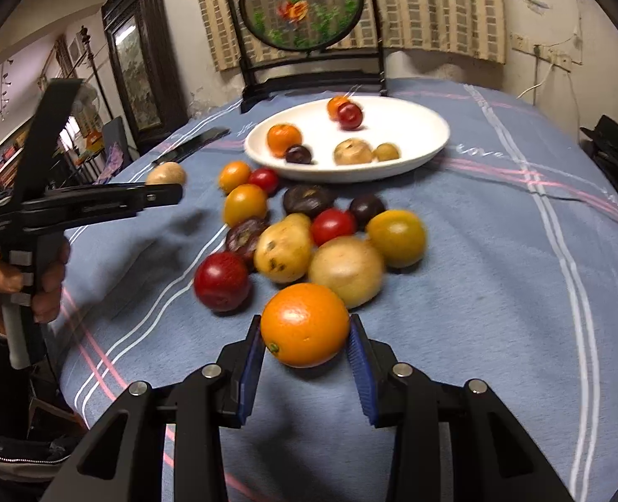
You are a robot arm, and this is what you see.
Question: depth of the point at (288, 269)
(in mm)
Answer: About 154 millimetres.

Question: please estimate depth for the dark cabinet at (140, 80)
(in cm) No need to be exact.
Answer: About 114 centimetres.

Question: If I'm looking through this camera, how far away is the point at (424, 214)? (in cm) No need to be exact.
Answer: About 19 centimetres.

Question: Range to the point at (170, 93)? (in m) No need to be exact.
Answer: About 1.23 metres.

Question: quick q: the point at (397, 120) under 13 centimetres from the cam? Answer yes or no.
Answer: No.

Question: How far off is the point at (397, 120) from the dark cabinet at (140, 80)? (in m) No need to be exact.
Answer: About 1.76 metres.

